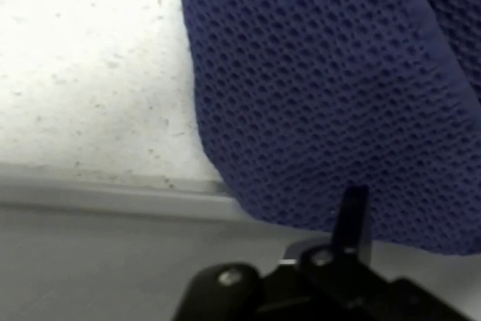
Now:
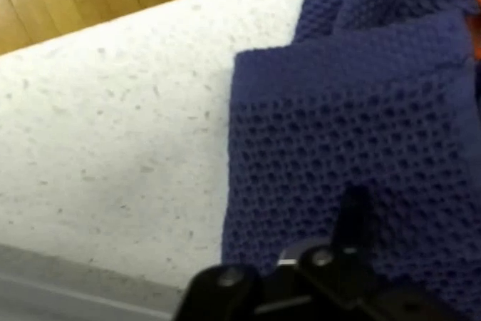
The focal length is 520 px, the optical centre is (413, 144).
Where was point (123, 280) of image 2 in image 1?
[112, 178]
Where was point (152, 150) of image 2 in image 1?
[114, 45]
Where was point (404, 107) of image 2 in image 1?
out of view
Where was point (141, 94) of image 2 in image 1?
out of view
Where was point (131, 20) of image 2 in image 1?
out of view
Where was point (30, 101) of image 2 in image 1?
out of view
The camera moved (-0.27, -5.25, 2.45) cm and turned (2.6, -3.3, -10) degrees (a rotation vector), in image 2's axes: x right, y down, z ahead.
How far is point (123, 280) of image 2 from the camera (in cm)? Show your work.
In image 1: (112, 178)
Lens distortion: small
With the camera's turn undone = (112, 178) rotated by (-2.6, 3.3, 10) degrees = (147, 151)
Disparity in y = 151 − 280 = -129 px
Pixels from centre = 151 − 144 = 7 px
Depth = (focal length × move down − pixels from centre × move ahead) ÷ disparity = (520 × (-5.25) − 7 × 2.45) ÷ (-129) = (-2730 − 17.15) ÷ (-129) = -2747.15 ÷ (-129) = 21.3 cm
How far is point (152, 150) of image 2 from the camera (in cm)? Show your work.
In image 1: (114, 45)
Lens distortion: small
With the camera's turn undone = (114, 45) rotated by (-2.6, 3.3, 10) degrees = (174, 26)
Disparity in y = 26 − 150 = -124 px
Pixels from centre = 26 − 144 = -118 px
Depth = (focal length × move down − pixels from centre × move ahead) ÷ disparity = (520 × (-5.25) − (-118) × 2.45) ÷ (-124) = (-2730 − (-289.1)) ÷ (-124) = -2440.9 ÷ (-124) = 19.7 cm
